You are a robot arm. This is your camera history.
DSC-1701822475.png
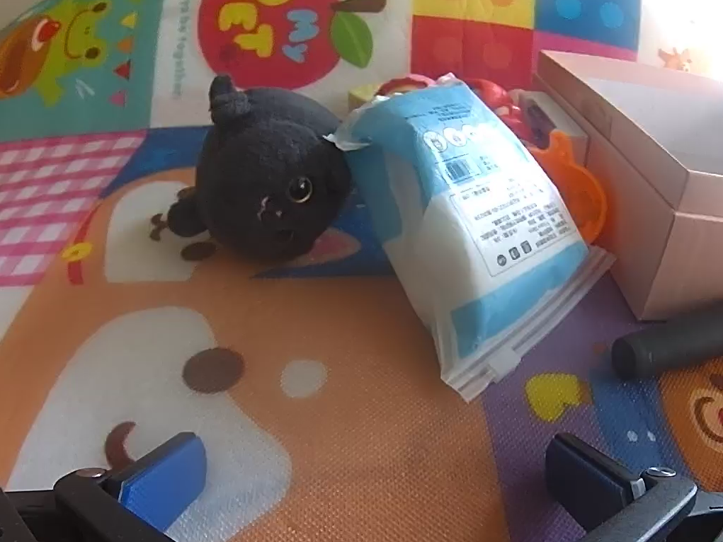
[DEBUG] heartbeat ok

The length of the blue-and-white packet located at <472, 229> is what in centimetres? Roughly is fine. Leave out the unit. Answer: 11
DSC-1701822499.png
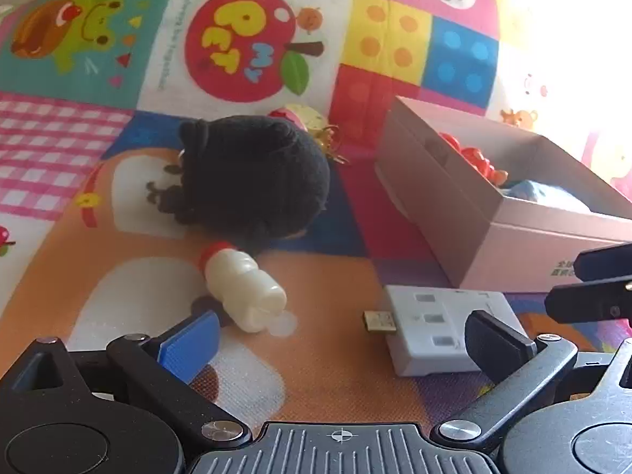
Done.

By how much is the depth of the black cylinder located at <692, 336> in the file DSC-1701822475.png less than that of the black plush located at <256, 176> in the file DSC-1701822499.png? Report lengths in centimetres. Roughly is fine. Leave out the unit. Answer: 3
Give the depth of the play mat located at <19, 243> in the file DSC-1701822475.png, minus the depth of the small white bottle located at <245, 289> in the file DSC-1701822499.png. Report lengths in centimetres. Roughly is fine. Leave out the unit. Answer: 8
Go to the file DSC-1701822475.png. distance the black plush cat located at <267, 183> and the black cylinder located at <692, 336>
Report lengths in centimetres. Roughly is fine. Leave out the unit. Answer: 17
